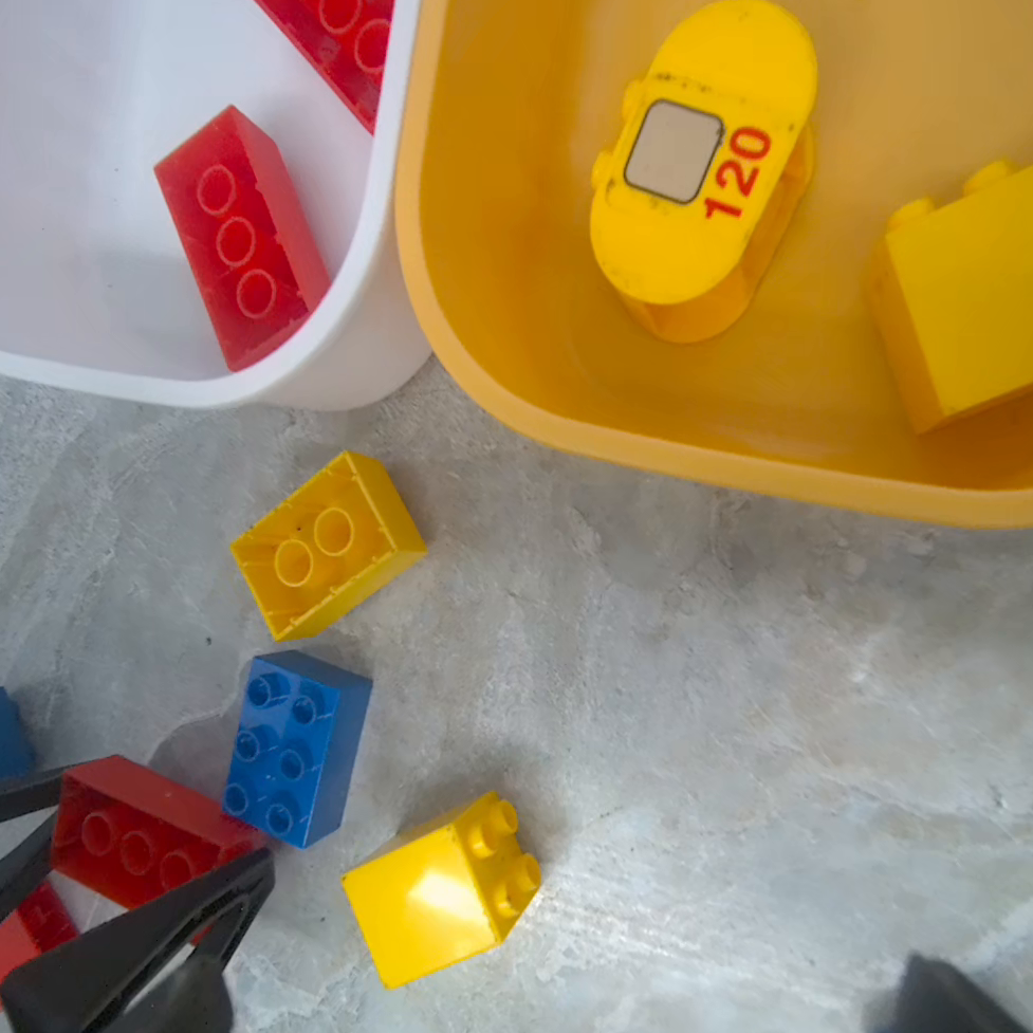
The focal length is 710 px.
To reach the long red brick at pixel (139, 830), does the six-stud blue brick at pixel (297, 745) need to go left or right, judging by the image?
left
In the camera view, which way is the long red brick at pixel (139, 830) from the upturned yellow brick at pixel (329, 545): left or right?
left
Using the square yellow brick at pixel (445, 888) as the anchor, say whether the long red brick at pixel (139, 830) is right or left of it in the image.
left
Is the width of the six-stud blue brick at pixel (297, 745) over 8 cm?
No
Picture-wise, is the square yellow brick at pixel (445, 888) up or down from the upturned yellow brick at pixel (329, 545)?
down
